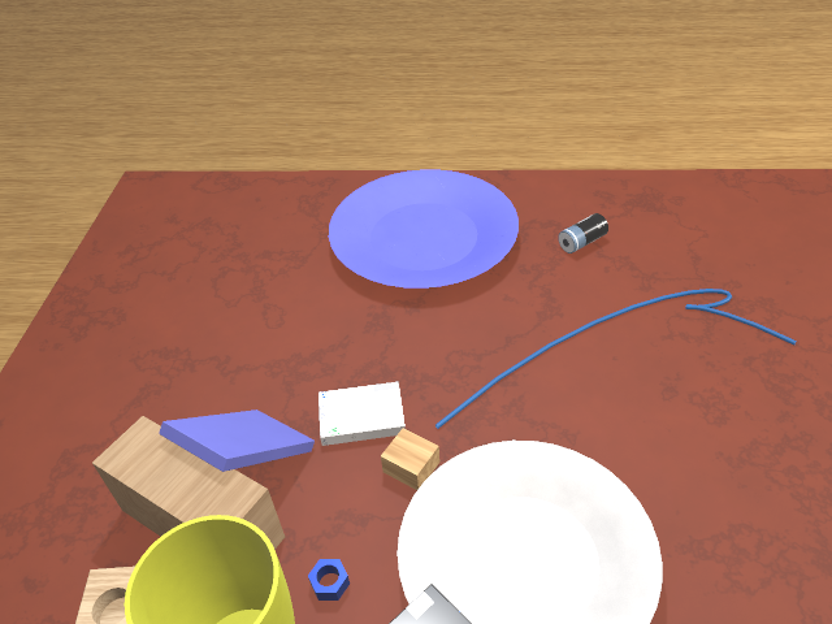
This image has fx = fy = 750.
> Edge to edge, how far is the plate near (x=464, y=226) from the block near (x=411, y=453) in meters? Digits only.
0.175
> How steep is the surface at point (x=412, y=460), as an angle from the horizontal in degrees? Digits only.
0
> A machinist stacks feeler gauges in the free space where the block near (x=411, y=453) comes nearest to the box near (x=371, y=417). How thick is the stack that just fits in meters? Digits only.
0.010
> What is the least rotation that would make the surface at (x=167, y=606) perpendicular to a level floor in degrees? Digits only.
4
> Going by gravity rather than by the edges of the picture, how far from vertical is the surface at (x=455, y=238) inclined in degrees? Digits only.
90
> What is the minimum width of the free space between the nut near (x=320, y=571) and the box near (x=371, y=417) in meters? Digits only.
0.111
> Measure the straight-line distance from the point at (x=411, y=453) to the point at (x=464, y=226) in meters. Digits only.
0.322
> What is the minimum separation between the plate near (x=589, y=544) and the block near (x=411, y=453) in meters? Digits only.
0.008
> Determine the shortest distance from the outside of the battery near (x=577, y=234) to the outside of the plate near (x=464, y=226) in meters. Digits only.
0.043
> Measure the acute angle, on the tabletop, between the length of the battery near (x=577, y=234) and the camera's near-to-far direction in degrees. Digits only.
58
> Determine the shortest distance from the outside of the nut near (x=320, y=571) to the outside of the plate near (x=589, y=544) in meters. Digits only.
0.039
